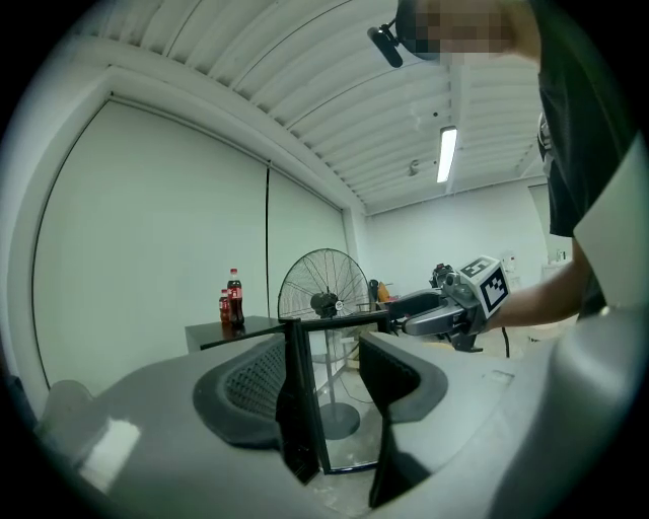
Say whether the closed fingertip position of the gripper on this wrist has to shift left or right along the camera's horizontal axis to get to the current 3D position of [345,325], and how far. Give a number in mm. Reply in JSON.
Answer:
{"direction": "right", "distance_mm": 70}

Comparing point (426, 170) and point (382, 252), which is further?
point (382, 252)

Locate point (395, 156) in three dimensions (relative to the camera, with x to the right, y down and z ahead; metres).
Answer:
(1.087, -1.568, 1.960)

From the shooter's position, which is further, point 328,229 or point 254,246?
point 328,229

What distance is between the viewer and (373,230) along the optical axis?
3484 millimetres

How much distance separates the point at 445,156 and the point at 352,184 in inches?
63.24

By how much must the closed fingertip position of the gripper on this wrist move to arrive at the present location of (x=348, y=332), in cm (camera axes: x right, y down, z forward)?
(8.5, 24.3, 46.1)

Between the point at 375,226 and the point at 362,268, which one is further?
the point at 375,226

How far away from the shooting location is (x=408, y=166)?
2166 mm

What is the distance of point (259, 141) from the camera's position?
1.19m

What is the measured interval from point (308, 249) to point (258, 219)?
746mm

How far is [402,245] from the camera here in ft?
10.29

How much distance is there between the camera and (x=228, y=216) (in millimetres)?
1082

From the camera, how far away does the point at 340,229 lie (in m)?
2.71

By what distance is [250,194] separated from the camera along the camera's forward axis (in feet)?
4.20

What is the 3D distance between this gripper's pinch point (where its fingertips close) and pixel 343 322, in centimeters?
48.7

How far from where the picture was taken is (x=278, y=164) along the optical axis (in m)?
1.56

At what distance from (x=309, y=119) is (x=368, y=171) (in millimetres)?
1338

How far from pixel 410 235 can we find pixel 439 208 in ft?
3.00

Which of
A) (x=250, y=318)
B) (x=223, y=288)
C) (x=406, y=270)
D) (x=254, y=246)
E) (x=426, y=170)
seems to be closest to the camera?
(x=250, y=318)

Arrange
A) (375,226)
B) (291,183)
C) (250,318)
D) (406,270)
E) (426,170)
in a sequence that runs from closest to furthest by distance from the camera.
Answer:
1. (250,318)
2. (291,183)
3. (426,170)
4. (406,270)
5. (375,226)

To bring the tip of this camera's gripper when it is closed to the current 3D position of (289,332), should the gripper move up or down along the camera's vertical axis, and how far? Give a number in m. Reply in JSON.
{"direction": "down", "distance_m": 0.245}

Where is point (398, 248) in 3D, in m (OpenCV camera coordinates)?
(1.608, -0.220, 3.171)

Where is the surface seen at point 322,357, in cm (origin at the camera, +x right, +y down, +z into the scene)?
(-0.8, 40.4, 56.3)

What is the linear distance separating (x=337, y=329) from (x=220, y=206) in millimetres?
1200

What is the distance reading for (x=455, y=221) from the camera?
2.60 meters

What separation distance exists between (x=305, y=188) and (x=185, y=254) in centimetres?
166.8
